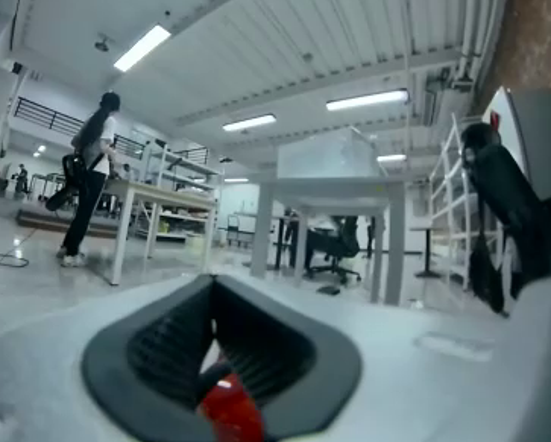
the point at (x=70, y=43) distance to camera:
1.67 m
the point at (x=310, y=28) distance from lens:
2.09 m
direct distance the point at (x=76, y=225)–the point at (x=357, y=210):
1.97 m
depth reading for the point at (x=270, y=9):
1.80 m
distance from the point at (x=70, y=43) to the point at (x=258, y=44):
2.71 m
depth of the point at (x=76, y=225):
1.30 m
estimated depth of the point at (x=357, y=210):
1.52 m
